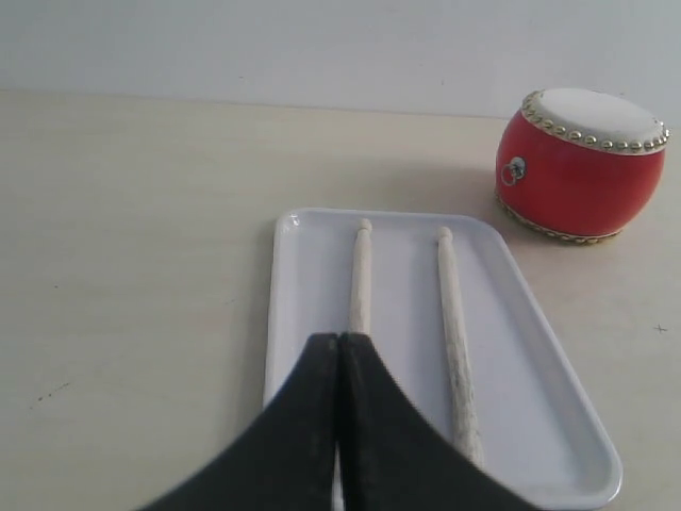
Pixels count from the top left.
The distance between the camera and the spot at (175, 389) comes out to 311 mm.
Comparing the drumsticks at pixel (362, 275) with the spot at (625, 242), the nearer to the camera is the drumsticks at pixel (362, 275).
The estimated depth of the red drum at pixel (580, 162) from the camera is 427 mm.
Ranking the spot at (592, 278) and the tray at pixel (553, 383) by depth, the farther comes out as the spot at (592, 278).
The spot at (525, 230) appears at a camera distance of 488 mm.
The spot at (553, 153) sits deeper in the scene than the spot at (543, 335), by 64 mm.
